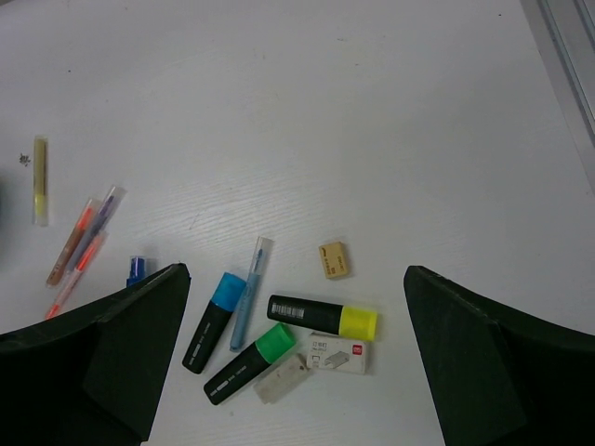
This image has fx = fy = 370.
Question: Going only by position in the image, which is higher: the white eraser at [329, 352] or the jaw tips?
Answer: The jaw tips

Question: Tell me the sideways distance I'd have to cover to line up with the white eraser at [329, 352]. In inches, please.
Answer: 1.3 in right

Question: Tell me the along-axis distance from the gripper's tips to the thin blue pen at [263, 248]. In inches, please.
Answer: ~5.7 in

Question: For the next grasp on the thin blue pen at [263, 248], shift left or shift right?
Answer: Left

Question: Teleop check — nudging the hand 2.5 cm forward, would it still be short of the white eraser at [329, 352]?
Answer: Yes

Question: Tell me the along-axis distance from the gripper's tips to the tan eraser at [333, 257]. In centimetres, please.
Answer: ~12.2 cm

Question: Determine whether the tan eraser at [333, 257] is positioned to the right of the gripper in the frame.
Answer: Yes

